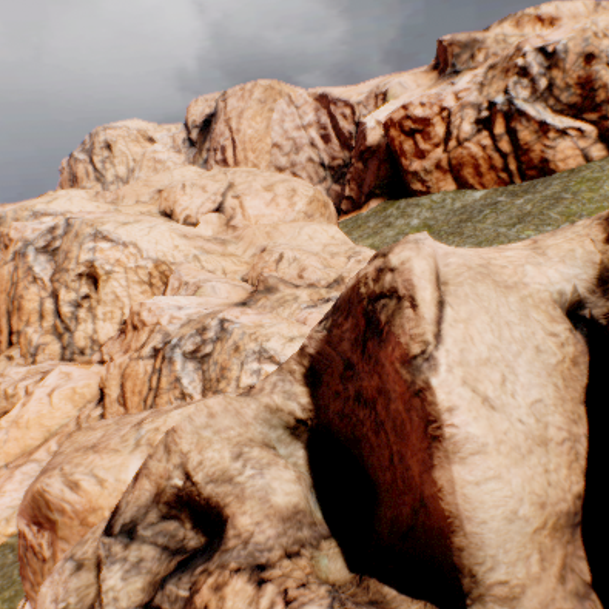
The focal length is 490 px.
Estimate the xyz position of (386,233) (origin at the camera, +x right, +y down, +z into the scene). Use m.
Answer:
(9.01, -7.81, 53.83)

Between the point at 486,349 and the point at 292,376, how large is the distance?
8.10 feet

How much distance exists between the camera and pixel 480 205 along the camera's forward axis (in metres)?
50.5

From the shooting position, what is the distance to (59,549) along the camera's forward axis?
25.0 ft

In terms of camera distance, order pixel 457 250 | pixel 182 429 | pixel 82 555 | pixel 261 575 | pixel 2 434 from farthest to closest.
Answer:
pixel 2 434 > pixel 82 555 > pixel 182 429 > pixel 457 250 > pixel 261 575

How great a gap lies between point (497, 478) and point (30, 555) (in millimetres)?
8531

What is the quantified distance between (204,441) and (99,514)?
11.3 feet

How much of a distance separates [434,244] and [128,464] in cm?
575

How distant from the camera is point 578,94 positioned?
48.4 metres

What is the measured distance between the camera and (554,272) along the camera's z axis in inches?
171

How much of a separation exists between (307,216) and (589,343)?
182 feet

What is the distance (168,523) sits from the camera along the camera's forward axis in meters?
5.34

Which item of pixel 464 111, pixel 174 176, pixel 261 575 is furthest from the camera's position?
pixel 174 176

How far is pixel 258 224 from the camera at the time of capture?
58.9 m

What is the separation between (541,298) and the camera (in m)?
4.23

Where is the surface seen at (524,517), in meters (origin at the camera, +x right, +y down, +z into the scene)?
(1.45, 1.40, 3.22)

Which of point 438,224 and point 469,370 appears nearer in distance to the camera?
point 469,370

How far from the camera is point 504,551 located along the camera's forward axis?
3.20m

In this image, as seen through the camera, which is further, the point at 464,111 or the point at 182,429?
the point at 464,111

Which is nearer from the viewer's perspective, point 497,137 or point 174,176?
point 497,137

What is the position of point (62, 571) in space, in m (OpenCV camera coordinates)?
(-2.90, 3.20, 6.03)

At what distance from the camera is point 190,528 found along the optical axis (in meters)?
5.24

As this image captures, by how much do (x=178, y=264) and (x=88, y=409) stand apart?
18.0 meters
